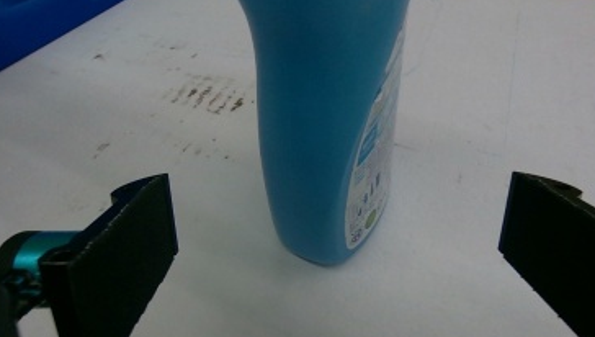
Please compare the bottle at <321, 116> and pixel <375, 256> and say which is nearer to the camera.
The bottle at <321, 116>
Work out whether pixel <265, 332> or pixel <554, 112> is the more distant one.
Pixel <554, 112>
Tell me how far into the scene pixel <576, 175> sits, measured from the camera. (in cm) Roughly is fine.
20 centimetres
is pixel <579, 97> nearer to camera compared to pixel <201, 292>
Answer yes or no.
No
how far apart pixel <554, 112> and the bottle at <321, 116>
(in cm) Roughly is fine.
21 centimetres
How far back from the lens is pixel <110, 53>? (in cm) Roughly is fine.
36 centimetres
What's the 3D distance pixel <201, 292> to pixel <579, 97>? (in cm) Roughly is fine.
28 centimetres
